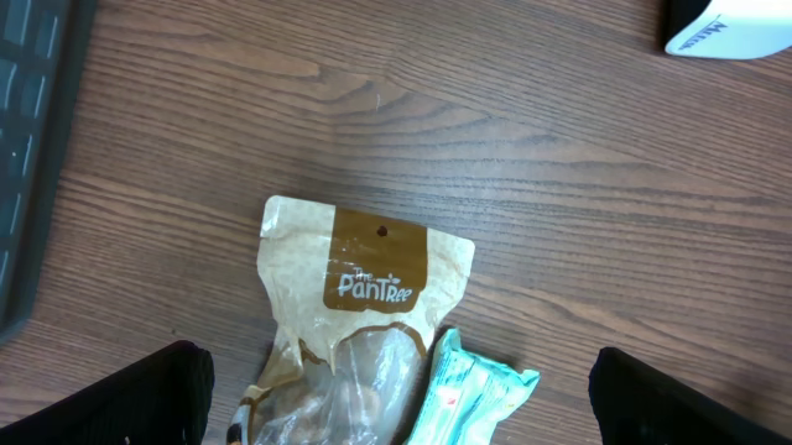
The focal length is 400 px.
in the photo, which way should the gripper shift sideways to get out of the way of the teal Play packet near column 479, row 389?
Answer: left
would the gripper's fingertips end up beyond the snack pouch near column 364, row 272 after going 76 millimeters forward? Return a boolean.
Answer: false
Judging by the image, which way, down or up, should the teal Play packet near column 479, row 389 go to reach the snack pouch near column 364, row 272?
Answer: up
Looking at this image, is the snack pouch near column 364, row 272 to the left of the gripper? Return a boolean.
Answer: true
